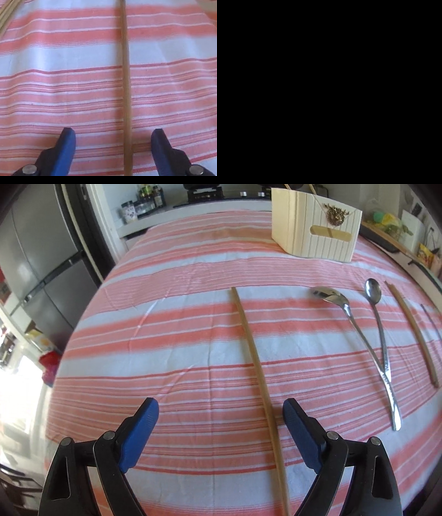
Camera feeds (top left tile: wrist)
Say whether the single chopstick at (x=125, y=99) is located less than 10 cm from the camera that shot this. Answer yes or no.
No

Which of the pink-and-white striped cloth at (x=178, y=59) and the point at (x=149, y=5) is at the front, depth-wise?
the pink-and-white striped cloth at (x=178, y=59)

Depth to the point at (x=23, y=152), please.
Somewhere near 11.7 cm.

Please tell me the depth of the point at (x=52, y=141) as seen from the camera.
Close to 12.2 cm.

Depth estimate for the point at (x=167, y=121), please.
It's 13.0 cm away.

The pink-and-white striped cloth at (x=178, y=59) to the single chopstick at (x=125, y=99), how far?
Around 6.1 cm.

